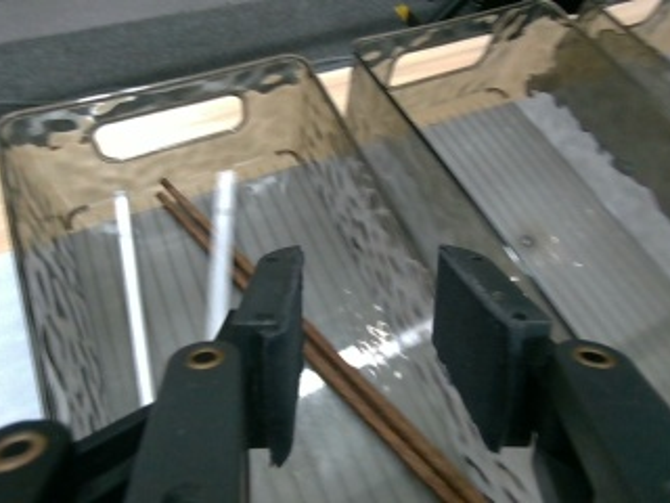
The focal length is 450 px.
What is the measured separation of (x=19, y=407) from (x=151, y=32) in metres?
1.36

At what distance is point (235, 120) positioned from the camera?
26.4cm

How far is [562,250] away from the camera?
0.972ft

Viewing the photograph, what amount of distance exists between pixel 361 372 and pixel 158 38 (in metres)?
1.36

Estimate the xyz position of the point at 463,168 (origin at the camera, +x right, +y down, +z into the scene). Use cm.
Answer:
(9.1, -5.8, 32.1)

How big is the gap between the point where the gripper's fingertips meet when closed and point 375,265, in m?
0.13

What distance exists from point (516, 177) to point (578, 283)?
0.282ft

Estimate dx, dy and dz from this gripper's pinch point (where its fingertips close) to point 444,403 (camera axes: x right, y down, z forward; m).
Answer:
(0.044, 0.068, 0.110)

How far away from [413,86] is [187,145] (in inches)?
6.23

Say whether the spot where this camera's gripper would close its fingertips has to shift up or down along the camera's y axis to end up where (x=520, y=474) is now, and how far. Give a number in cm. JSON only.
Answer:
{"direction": "down", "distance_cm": 8.3}

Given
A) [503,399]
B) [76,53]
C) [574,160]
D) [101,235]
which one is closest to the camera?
[503,399]

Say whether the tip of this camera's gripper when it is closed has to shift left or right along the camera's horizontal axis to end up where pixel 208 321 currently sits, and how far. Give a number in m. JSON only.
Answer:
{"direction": "left", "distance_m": 0.078}

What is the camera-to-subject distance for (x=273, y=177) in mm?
296

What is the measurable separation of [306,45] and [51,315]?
53.18 inches

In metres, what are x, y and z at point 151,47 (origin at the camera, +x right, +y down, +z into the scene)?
(-0.520, -0.579, 1.273)

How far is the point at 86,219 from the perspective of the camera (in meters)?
0.26

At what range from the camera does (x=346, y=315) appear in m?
0.25

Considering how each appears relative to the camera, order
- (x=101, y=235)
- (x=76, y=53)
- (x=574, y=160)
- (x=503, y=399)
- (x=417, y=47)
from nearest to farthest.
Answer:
(x=503, y=399) → (x=101, y=235) → (x=417, y=47) → (x=574, y=160) → (x=76, y=53)

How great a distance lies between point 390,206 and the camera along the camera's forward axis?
210mm

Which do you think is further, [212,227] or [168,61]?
[168,61]

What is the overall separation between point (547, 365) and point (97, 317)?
230 mm

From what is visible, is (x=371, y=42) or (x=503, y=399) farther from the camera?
(x=371, y=42)

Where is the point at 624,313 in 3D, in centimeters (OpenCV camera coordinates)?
(17.8, 3.8, 27.8)

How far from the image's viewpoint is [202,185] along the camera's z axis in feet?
0.94

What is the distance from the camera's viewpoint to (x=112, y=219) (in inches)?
10.50

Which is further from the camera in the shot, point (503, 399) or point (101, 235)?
point (101, 235)

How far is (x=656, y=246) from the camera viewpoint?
0.30 metres
